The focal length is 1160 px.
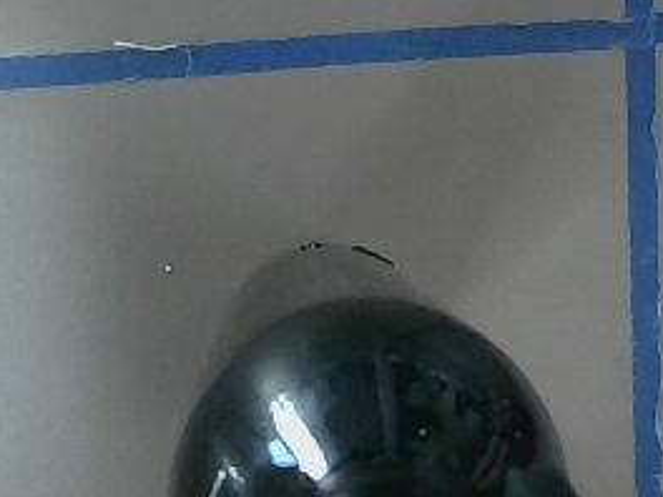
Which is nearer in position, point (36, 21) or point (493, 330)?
point (36, 21)

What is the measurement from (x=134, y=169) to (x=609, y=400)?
17.3 centimetres

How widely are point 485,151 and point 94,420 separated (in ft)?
0.498

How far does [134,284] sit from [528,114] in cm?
13.6

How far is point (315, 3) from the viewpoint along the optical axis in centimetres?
35.5

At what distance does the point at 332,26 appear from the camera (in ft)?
1.171

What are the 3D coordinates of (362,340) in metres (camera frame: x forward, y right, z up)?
(0.219, 0.006, -0.017)

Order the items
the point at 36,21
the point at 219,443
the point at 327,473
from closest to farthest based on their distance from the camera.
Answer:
the point at 327,473 < the point at 219,443 < the point at 36,21

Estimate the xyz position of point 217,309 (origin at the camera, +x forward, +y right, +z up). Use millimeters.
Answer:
(374, -36, -19)

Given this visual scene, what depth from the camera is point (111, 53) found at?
1.159 ft

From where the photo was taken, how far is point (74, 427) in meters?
0.379

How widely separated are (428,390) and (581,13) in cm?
19.4

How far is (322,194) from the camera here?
1.210 ft

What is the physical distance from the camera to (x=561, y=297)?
0.383 metres

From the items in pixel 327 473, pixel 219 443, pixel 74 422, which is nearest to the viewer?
pixel 327 473

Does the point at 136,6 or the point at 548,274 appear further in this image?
the point at 548,274

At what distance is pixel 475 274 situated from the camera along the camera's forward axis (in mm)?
379

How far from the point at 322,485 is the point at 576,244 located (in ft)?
0.673

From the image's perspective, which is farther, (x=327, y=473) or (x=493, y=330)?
(x=493, y=330)

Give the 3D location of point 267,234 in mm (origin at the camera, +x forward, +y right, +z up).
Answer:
(370, -20, 5)

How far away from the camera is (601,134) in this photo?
1.220ft

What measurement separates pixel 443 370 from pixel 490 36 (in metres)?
0.176

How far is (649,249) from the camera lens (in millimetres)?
382
